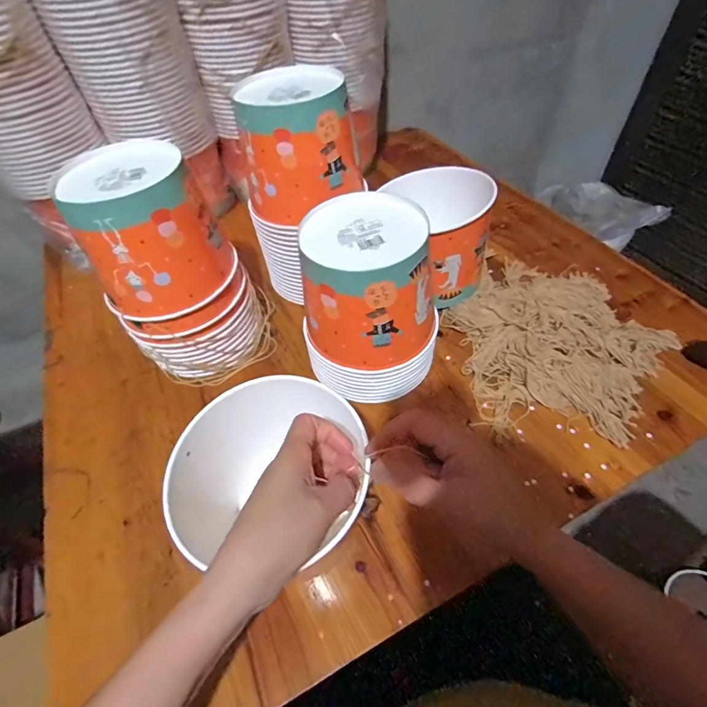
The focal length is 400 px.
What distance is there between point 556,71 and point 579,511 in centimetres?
117.2

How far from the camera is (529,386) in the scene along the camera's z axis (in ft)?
1.571

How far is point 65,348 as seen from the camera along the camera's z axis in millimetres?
614

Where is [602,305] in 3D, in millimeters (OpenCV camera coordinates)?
(343, -66, 546)

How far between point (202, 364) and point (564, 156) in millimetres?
1266

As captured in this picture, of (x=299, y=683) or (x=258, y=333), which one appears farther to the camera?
(x=258, y=333)

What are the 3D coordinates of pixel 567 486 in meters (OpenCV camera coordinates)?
(0.226, 0.140, 0.418)

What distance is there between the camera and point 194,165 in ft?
2.334

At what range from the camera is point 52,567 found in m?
0.416

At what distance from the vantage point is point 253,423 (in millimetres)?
372

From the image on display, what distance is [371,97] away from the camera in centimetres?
73.4

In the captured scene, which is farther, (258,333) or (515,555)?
(258,333)

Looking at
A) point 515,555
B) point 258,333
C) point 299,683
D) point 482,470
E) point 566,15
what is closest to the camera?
point 299,683

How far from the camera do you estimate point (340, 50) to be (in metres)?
0.648

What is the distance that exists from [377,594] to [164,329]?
0.367 meters

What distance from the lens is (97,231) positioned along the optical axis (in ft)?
1.250

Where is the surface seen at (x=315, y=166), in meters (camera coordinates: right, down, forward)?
(-0.044, -0.217, 0.460)

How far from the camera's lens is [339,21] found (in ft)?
2.011

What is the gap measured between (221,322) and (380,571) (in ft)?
1.115

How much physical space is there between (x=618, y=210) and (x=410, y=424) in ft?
3.671

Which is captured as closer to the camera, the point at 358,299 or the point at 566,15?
the point at 358,299

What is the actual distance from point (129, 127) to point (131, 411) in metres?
0.440

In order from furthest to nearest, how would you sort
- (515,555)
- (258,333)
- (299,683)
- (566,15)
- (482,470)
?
(566,15), (258,333), (482,470), (515,555), (299,683)
